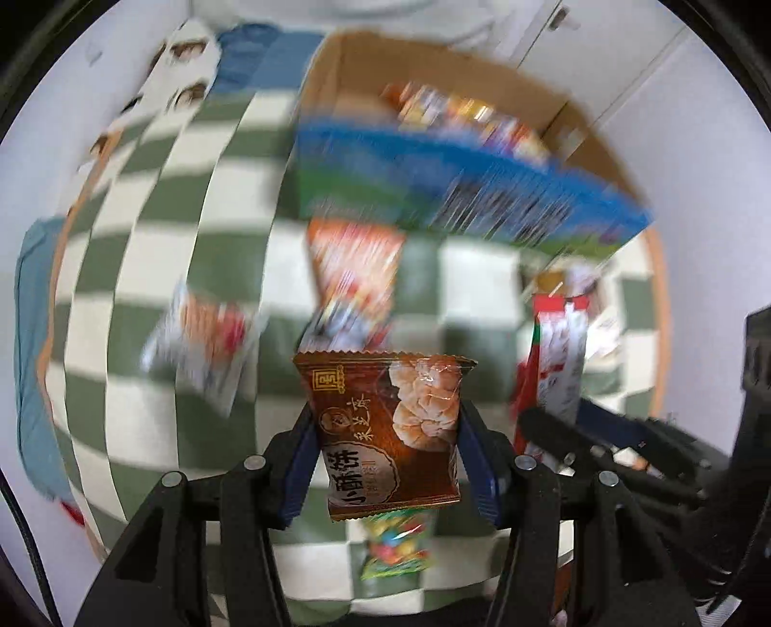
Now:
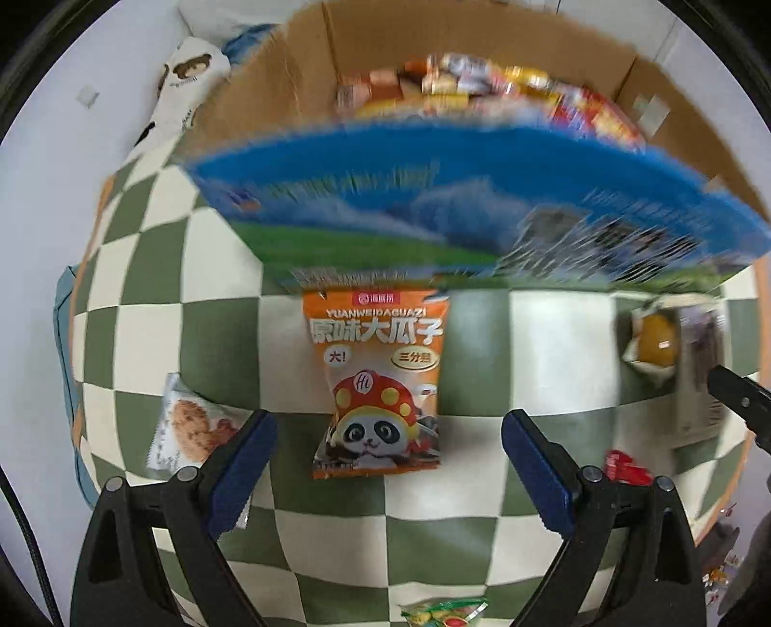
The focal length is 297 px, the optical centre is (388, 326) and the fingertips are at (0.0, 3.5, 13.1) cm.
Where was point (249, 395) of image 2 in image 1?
[253, 293]
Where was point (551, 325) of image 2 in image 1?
[472, 263]
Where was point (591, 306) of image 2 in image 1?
[499, 258]
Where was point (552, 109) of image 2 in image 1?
[485, 137]
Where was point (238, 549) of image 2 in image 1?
[218, 443]
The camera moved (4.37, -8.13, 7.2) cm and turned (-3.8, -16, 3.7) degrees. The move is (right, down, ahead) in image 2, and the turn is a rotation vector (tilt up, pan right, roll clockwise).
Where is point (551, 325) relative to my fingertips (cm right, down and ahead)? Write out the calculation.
Match in image 1: (472, 263)
Lens distortion: significant, but it mostly cancels in the depth
Corrected for the turn = (472, 263) rotated by (3.8, 16, -3.7) degrees = (569, 223)
Shift in y = 223 − 325 = -102 px
Pixels from centre = 223 − 326 = -103 px
Depth = (focal length × move down − pixels from centre × move ahead) ÷ shift = (297 × (-8.13) − (-103) × 7.2) ÷ (-102) = (-2414.61 − (-741.6)) ÷ (-102) = -1673.01 ÷ (-102) = 16.4 cm
Right of the camera ≈ 10.1 cm
Down from the camera ≈ -0.1 cm
From the fingertips = (right, down, depth) − fingertips = (10.1, -0.1, 16.4) − (0.0, 3.5, 13.1) = (10.1, -3.6, 3.3) cm
Would closing now pinch that exact spot? no
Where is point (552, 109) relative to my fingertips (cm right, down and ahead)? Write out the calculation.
Match in image 1: (485, 137)
Lens distortion: too large to triangulate
Depth ≈ 15.3 cm
Right of the camera ≈ 12.5 cm
Down from the camera ≈ -16.4 cm
From the fingertips = (right, down, depth) − fingertips = (12.5, -16.4, 15.3) − (0.0, 3.5, 13.1) = (12.5, -19.9, 2.2) cm
Would closing now pinch that exact spot? no
